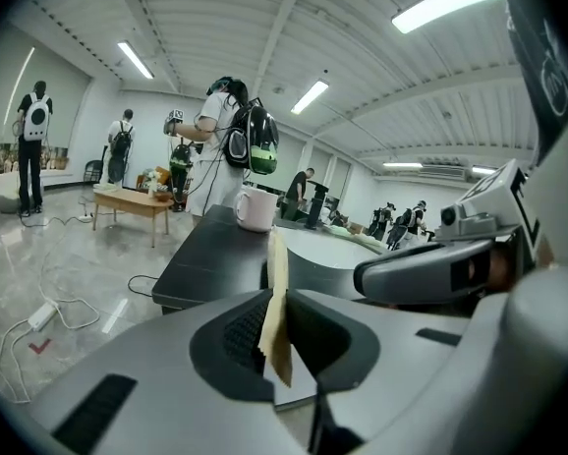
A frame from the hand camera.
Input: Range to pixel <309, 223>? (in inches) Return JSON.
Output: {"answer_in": 24.3}
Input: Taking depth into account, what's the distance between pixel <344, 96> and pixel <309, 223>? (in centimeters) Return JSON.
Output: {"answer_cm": 289.8}
